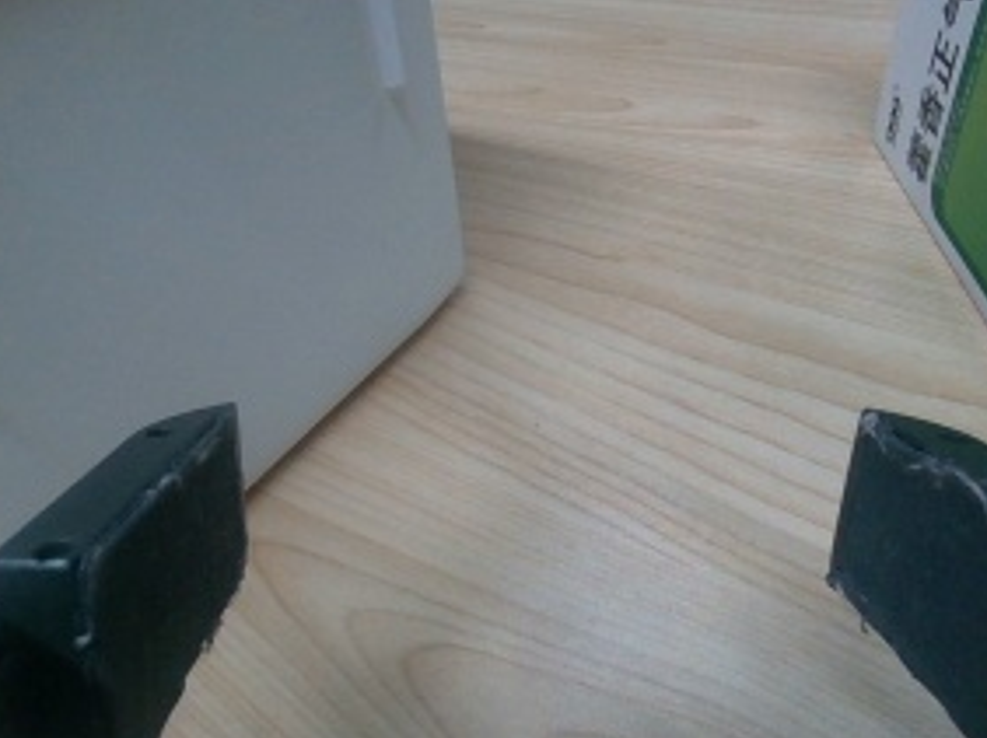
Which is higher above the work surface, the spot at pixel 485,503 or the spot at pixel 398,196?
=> The spot at pixel 398,196 is higher.
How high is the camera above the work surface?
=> It's 12.8 cm up.
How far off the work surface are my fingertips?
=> The drop is 4.4 cm.
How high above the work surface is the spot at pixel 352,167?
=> It's 5.7 cm up.
